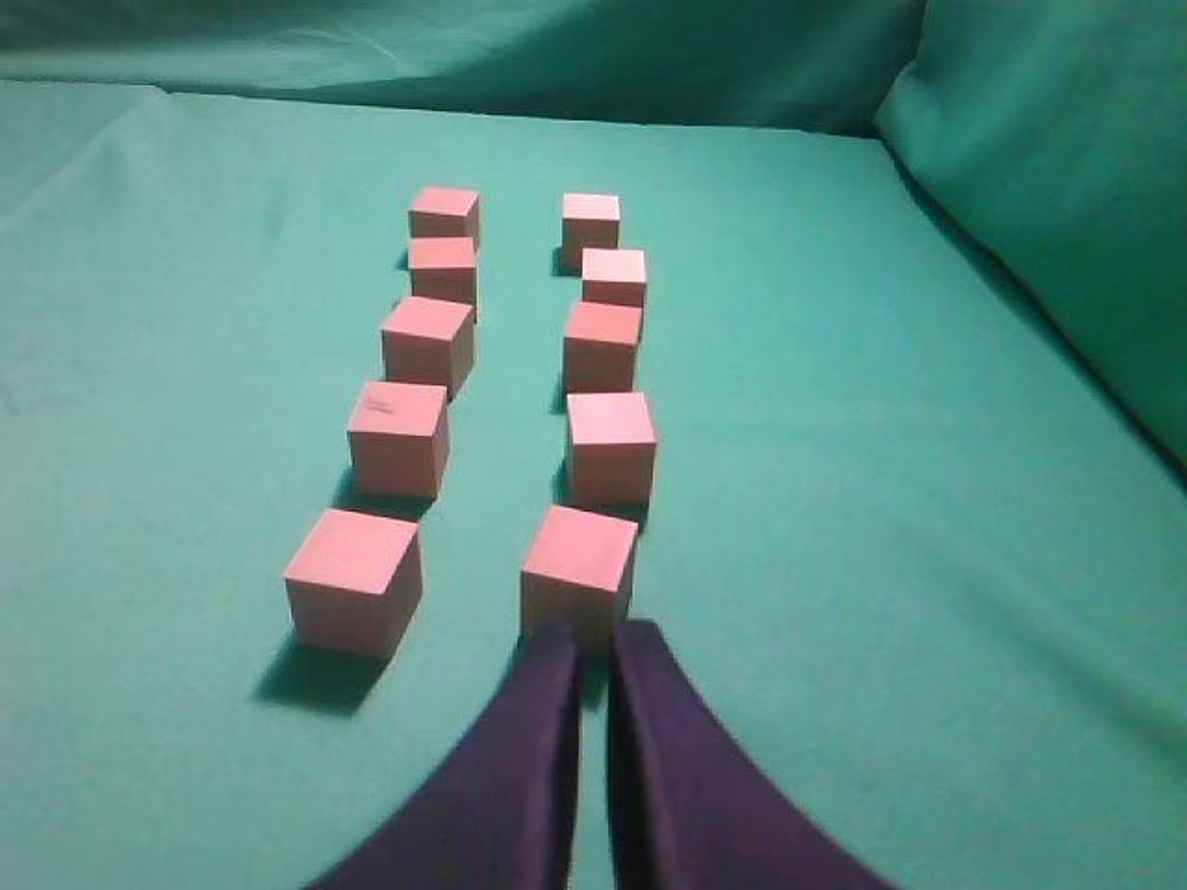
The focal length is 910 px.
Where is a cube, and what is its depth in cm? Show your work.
Location: (353, 579)
Edge pixels: (341, 649), (365, 513)
Apparent size = √((365 - 341)² + (649 - 513)²) = 138 px
Real size ≈ 4.1 cm
Distance from the camera = focal length × real size / apparent size = 910 × 4.1 / 138 = 27.0 cm
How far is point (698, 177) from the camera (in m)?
0.582
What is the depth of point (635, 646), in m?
0.106
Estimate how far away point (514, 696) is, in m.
0.094
